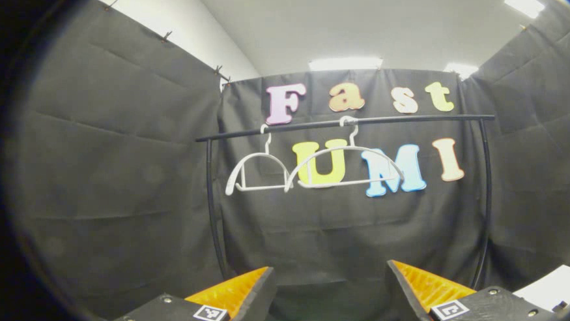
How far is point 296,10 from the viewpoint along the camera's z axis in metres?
1.696

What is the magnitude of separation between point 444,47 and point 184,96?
9.266 feet

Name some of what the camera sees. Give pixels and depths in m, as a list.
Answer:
- black garment rail (408, 119): 0.510 m

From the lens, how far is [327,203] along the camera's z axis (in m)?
1.077

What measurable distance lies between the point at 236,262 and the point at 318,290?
1.737ft

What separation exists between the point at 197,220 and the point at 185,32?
5.337ft

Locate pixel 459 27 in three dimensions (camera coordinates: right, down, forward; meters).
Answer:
(1.789, -1.715, 1.189)

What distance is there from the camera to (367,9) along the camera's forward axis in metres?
1.483

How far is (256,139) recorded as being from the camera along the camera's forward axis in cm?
134.3

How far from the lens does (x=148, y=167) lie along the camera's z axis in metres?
0.875

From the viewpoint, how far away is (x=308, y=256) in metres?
1.039

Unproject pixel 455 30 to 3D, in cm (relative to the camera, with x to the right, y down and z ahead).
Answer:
(177.4, -169.7, 127.3)

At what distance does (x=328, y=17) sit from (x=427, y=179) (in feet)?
6.873

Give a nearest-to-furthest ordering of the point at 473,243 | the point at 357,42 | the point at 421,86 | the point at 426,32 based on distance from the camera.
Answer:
the point at 473,243 → the point at 421,86 → the point at 426,32 → the point at 357,42

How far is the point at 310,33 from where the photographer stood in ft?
6.753

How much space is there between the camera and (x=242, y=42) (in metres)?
2.288

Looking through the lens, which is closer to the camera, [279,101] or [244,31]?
[279,101]

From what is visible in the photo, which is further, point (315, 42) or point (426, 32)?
point (315, 42)
